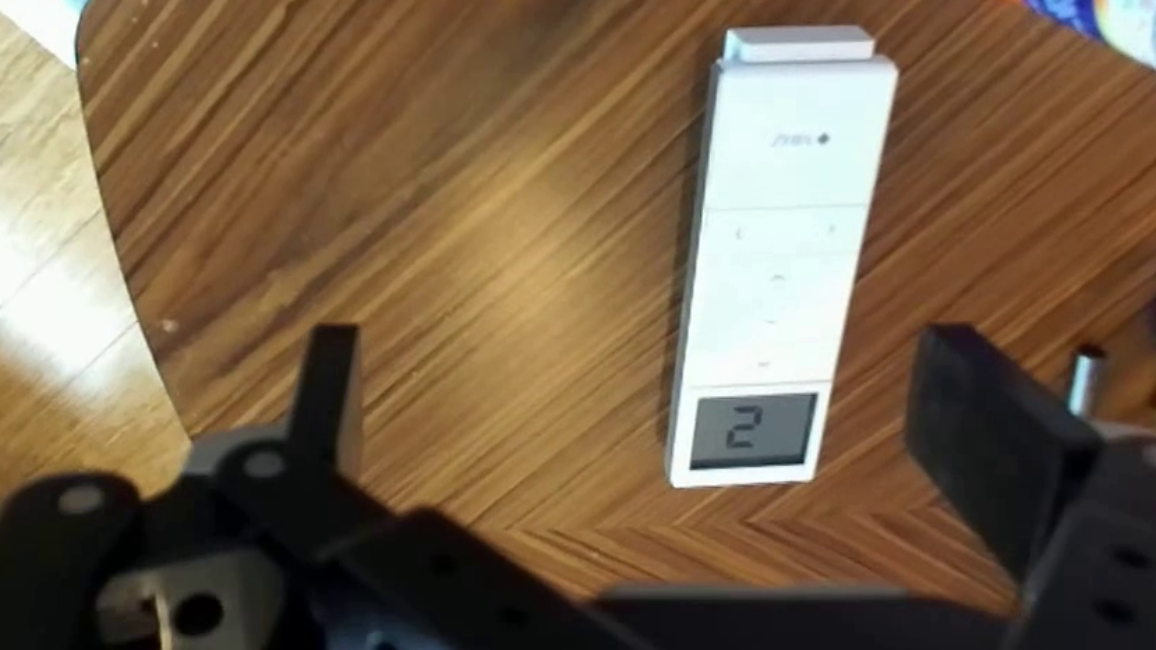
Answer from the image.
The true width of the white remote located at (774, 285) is 46 mm.
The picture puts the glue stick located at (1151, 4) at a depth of 190 mm.
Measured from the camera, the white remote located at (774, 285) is 275 mm away.
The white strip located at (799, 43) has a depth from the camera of 247 mm.
